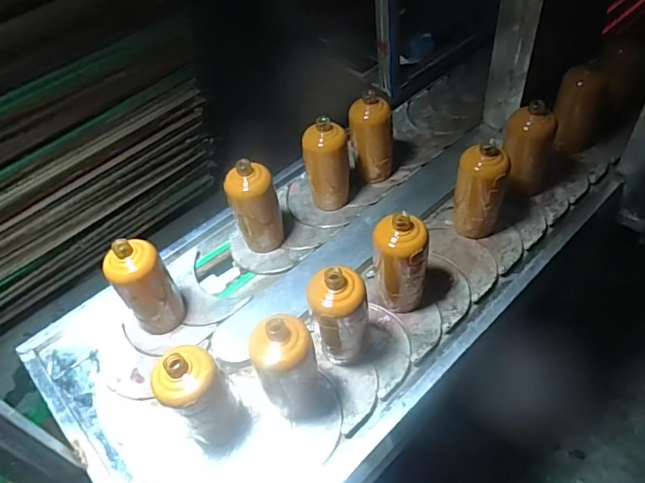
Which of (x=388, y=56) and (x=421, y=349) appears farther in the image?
(x=388, y=56)

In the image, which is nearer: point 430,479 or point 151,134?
point 430,479

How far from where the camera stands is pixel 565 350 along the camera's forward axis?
1415 millimetres

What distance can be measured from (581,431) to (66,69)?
174.9 cm

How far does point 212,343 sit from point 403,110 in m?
0.700

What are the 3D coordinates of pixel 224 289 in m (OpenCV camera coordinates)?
(-0.178, 0.087, 0.916)

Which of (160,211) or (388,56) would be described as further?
(160,211)

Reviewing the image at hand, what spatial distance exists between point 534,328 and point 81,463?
1197 millimetres

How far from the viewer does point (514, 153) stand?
901 mm

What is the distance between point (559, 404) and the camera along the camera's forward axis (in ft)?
4.494

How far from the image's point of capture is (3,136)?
140.8cm

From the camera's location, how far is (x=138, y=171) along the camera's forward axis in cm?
173.2

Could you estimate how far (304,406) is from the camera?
0.706 m

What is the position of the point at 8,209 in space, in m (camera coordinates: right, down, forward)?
(-0.919, -0.093, 1.480)

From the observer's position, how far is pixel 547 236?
885 millimetres

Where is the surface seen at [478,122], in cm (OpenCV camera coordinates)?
(34.2, -26.0, 110.6)

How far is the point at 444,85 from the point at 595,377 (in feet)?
2.914

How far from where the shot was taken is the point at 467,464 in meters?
1.384

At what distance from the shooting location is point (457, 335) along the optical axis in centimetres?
78.7

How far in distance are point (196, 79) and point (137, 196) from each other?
1.469 ft

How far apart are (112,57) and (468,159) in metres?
1.226

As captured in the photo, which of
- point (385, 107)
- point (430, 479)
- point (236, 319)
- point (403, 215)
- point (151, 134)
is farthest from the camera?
point (151, 134)

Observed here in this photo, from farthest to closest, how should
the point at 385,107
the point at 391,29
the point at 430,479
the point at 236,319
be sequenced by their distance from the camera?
the point at 430,479, the point at 391,29, the point at 385,107, the point at 236,319
